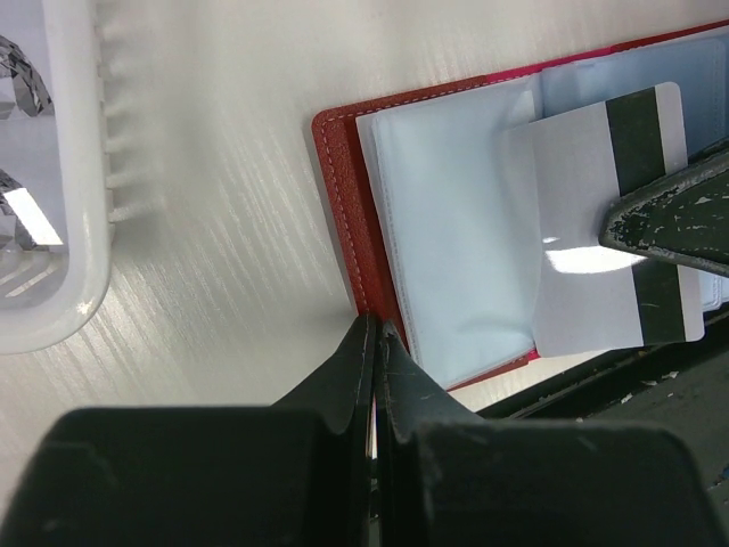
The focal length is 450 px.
farthest of point x=596, y=317 and point x=187, y=60: point x=596, y=317
depth reading for point x=689, y=51 (cm): 14.3
Euclidean point x=301, y=349–point x=333, y=115 (cm): 7.5
point x=209, y=340 z distance from camera (cm): 14.2
point x=301, y=349 distance to camera (cm): 14.9
